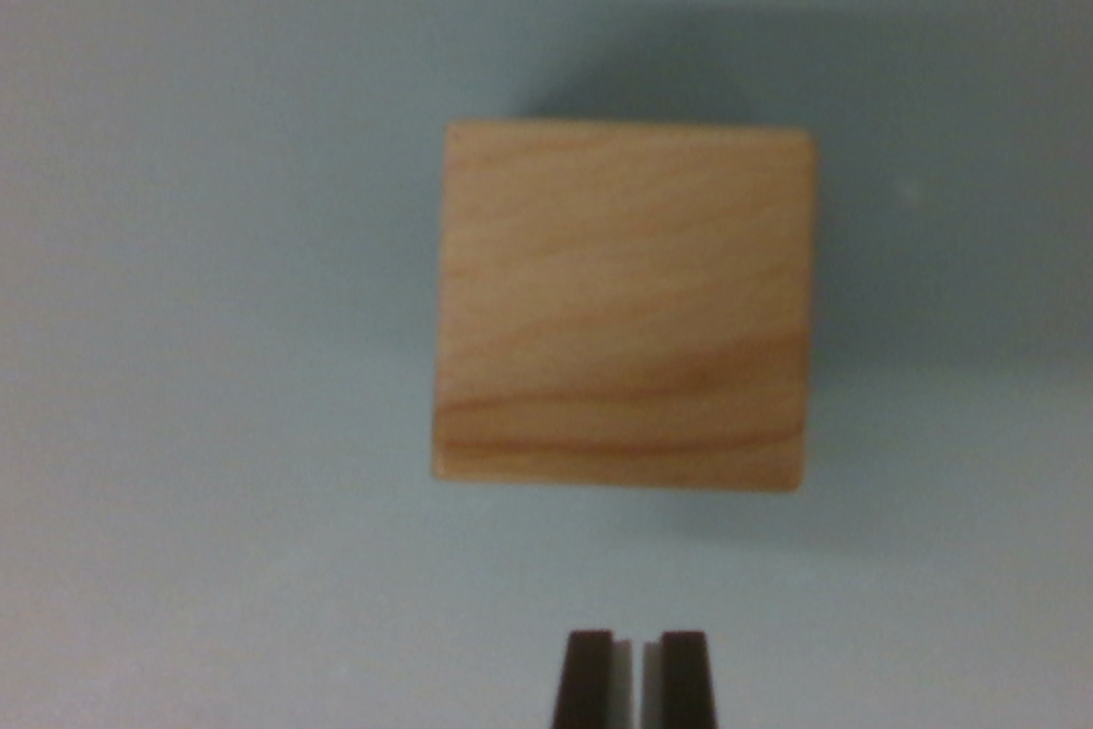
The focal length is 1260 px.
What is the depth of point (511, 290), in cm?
14.8
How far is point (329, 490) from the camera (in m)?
0.192
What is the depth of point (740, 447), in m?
0.149
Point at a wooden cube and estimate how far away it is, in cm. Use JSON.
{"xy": [625, 263], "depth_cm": 14.8}
